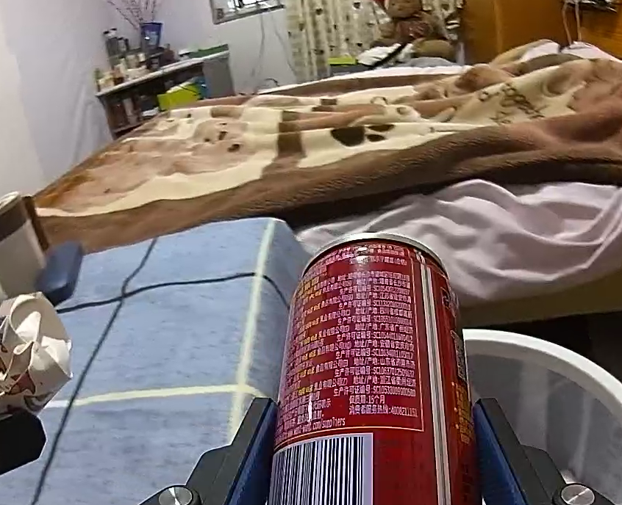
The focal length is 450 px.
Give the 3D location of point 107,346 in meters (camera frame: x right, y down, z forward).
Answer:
(-0.193, 0.083, 0.389)

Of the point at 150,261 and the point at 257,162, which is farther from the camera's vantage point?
the point at 257,162

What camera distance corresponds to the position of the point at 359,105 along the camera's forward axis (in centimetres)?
119.9

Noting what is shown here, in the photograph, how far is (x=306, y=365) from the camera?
0.334 feet

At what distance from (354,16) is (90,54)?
1.566 meters

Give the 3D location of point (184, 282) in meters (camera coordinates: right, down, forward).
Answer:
(-0.131, 0.030, 0.458)

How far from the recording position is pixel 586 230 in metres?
0.548

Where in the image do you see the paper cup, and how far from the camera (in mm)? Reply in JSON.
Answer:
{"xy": [13, 362], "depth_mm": 124}

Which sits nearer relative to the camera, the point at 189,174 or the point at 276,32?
the point at 189,174

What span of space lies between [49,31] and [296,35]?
1.421 m

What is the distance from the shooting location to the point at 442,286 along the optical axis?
117 millimetres

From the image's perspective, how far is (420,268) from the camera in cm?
11.7

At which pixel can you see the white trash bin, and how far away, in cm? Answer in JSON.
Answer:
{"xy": [616, 399], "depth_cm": 21.4}

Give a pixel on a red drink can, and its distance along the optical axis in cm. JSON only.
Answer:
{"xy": [373, 399], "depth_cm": 8.8}

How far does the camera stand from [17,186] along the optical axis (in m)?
1.719

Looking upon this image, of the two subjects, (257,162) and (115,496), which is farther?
(257,162)

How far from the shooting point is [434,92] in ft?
3.584

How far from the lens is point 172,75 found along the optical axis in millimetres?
2463

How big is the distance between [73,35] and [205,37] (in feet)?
2.764

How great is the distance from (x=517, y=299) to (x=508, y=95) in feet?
1.787
